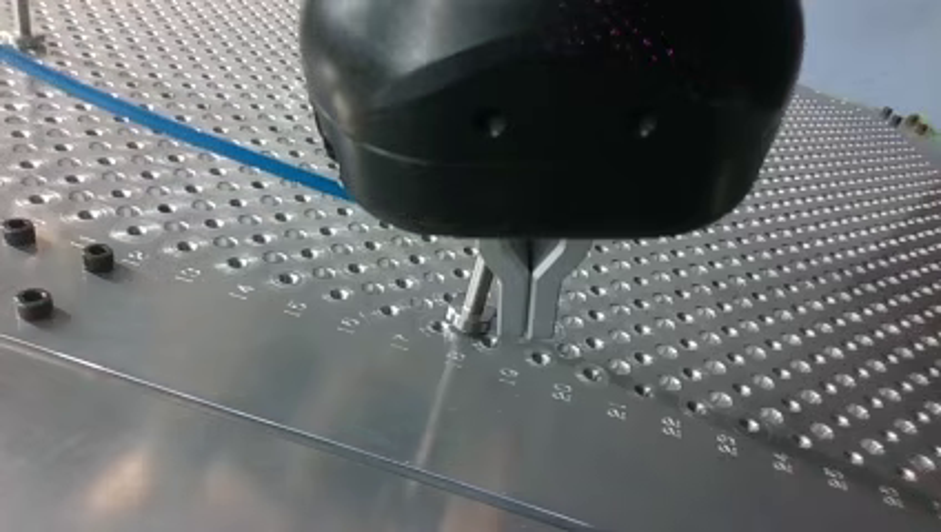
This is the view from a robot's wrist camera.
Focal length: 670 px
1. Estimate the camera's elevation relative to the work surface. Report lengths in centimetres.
The camera is at 15.5 cm.
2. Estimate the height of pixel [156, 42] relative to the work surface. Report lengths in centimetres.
Its height is 0.0 cm.
